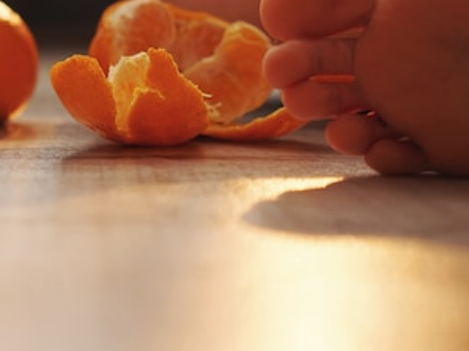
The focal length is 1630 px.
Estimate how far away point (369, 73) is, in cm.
46.2
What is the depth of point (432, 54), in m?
0.457
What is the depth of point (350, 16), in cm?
46.3
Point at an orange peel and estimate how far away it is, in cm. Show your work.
Location: (170, 77)
Opposite edges: (51, 68), (302, 121)
Apparent size = √((302 - 51)² + (121 - 68)²) = 257 px
True size ≈ 8.7 cm
Depth = focal length · true size / apparent size = 1630 · 8.7 / 257 = 55.2 cm
